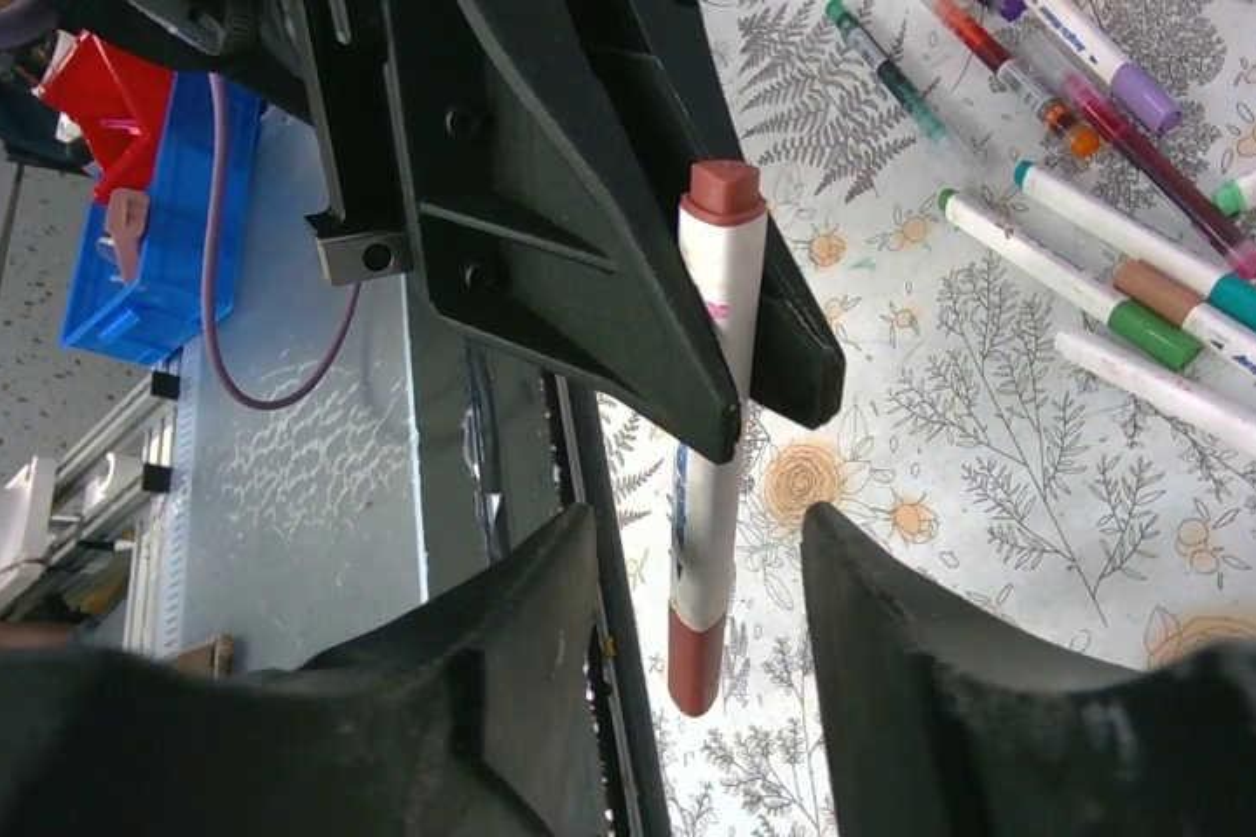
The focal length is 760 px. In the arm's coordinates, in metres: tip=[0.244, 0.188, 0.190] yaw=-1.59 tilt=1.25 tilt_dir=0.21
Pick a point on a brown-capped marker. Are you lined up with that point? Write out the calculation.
Brown-capped marker: pixel (710, 523)
Spot straight below the gripper: (697, 519)
Offset right in the picture ≈ 0.008 m
Offset up in the picture ≈ -0.003 m
Picture right, in the arm's axes = (cos(yaw), sin(yaw)) = (cos(-1.59), sin(-1.59)) = (-0.019, -1.000)
Picture up, in the arm's axes = (-sin(yaw), cos(yaw)) = (1.000, -0.019)
Move = offset right × picture right + offset up × picture up = 0.008 × (-0.019, -1.000) + (-0.003) × (1.000, -0.019) = (-0.003, -0.008) m
New position = tip + move = (0.244, 0.188) + (-0.003, -0.008) = (0.241, 0.180) m
Length of the move = √((-0.003)² + (-0.008)²) = 0.009 m
Lined up (within 0.02 m)? 0.009 < 0.02, so yes
